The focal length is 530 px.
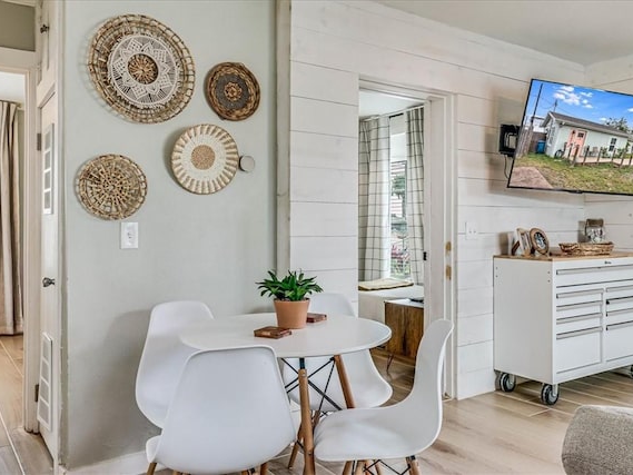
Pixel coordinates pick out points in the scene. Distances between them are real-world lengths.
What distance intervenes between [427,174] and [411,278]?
2.39 meters

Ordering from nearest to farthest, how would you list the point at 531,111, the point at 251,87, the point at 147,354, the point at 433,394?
the point at 433,394 → the point at 147,354 → the point at 251,87 → the point at 531,111

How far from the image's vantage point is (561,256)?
142 inches

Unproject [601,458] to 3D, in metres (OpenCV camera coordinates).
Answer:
(0.48, 0.37, 0.88)

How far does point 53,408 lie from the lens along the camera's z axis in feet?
8.28

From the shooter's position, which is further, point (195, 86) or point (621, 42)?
point (621, 42)

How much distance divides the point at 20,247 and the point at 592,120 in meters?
5.99

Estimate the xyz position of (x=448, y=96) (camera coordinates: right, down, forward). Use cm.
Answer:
(90, -96, 360)

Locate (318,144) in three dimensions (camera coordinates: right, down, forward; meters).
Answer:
(0.01, -0.52, 2.97)

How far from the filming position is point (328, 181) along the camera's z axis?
302cm

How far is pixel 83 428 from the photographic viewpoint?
2410 mm

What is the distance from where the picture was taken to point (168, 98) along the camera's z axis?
2582mm

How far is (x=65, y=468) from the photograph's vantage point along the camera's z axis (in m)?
2.39

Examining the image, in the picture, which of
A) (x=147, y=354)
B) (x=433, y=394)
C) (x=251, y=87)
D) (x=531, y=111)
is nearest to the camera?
(x=433, y=394)

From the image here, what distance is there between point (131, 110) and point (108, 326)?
1.01 m

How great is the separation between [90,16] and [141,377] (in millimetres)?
1627

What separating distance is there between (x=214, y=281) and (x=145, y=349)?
0.54m

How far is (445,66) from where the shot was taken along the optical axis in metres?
3.52

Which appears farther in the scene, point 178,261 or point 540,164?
point 540,164

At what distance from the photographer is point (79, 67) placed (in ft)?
7.85

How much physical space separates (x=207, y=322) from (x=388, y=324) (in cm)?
272

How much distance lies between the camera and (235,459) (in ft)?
4.82

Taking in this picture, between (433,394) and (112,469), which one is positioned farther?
(112,469)
